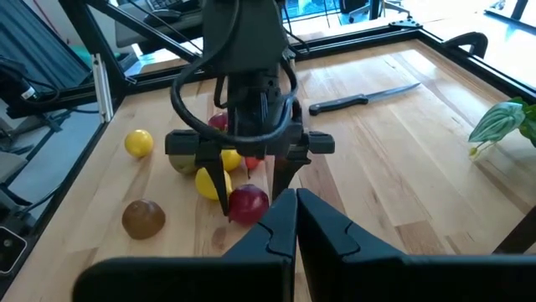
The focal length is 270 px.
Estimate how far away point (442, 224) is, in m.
0.289
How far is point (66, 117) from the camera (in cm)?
243.6
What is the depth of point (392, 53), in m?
0.609
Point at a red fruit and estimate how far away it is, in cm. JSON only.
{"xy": [248, 198], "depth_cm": 30.8}
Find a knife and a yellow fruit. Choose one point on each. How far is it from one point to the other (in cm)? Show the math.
Knife: pixel (362, 99), depth ≈ 47.6 cm
Yellow fruit: pixel (138, 139), depth ≈ 44.0 cm
Offset in the image plane ≈ 38.3 cm
Depth offset = 47.6 - 44.0 = 3.6 cm
Distance = sqrt(offset in the image plane^2 + depth offset^2) = sqrt(38.3^2 + 3.6^2) = 38.5 cm
